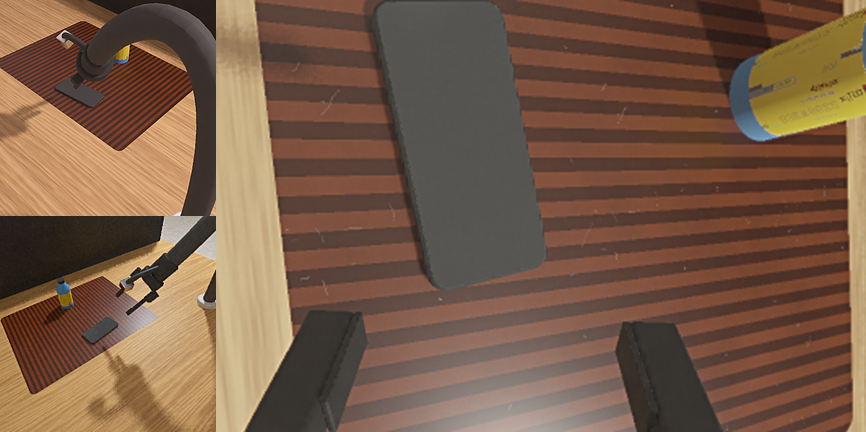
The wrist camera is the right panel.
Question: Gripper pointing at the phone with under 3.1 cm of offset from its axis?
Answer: yes

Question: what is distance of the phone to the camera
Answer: approx. 23.4 cm

